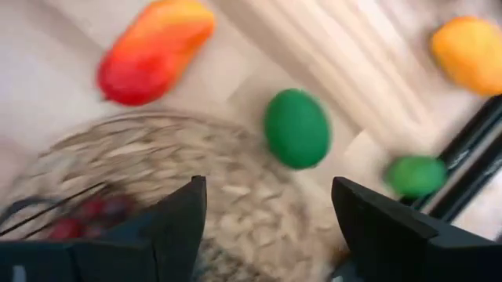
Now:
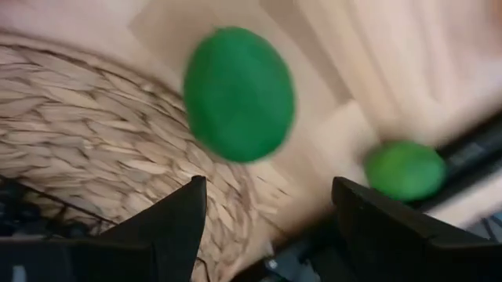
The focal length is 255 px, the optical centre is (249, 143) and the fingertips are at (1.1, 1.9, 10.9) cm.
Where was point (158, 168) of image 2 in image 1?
[242, 191]
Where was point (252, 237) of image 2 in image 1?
[315, 255]
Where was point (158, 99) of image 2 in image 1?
[244, 139]
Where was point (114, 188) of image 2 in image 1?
[212, 211]
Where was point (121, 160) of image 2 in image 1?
[219, 186]
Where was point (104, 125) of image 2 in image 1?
[212, 160]
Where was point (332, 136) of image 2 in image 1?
[355, 158]
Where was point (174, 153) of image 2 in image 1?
[254, 177]
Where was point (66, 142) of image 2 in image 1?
[187, 175]
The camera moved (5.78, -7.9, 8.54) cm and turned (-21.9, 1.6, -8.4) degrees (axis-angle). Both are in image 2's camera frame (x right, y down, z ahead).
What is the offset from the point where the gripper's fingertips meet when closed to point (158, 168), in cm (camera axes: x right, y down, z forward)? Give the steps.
Match in image 1: (242, 191)
Lens distortion: small
Without the rotation = (242, 191) rotated by (21.9, -1.6, 8.4) degrees = (235, 91)
Parallax in x = 235 − 158 = 77 px
Pixels from centre = 235 − 249 = -14 px
Depth = (focal length × move right − pixels from centre × move ahead) / parallax = (255 × 5.78 − (-14) × 8.54) / 77 = (1473.9 − (-119.56)) / 77 = 1593.46 / 77 = 20.7 cm
Right of the camera = (x − centre x) × depth / focal length = (158 − 249) × 20.7 / 255 = -7.4 cm
Down from the camera = (y − centre y) × depth / focal length = (168 − 143) × 20.7 / 255 = 2.0 cm
Offset = (right, down, depth) − fingertips = (-7.4, 2.0, 20.7) − (1.1, 1.9, 10.9) = (-8.5, 0.1, 9.8) cm
Would closing now pinch that exact spot? no
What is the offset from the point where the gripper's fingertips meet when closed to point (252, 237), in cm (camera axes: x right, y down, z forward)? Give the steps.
Match in image 1: (315, 255)
Lens distortion: small
Without the rotation = (315, 255) rotated by (21.9, -1.6, 8.4) degrees = (293, 158)
Parallax in y = 158 − 237 = -79 px
Pixels from centre = 158 − 143 = 15 px
Depth = (focal length × move down − pixels from centre × move ahead) / parallax = (255 × (-7.9) − 15 × 8.54) / (-79) = (-2014.5 − 128.1) / (-79) = -2142.6 / (-79) = 27.1 cm
Right of the camera = (x − centre x) × depth / focal length = (252 − 249) × 27.1 / 255 = 0.3 cm
Down from the camera = (y − centre y) × depth / focal length = (237 − 143) × 27.1 / 255 = 10.0 cm
Offset = (right, down, depth) − fingertips = (0.3, 10.0, 27.1) − (1.1, 1.9, 10.9) = (-0.8, 8.1, 16.2) cm
Would closing now pinch that exact spot? no
